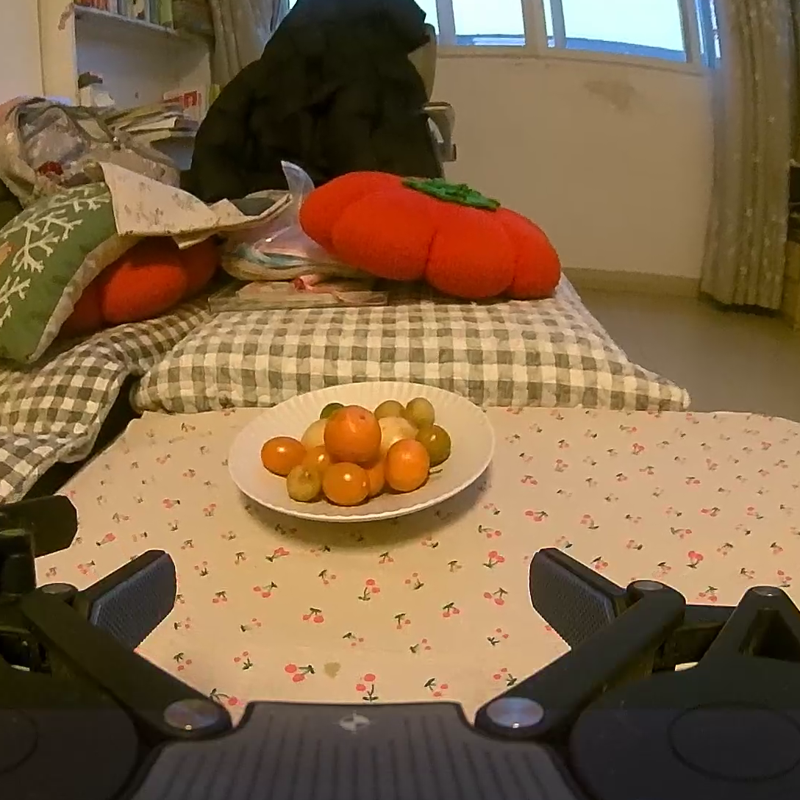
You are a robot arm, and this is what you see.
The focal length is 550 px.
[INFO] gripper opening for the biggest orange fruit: 0.041 metres
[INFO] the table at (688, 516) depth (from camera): 0.374 metres
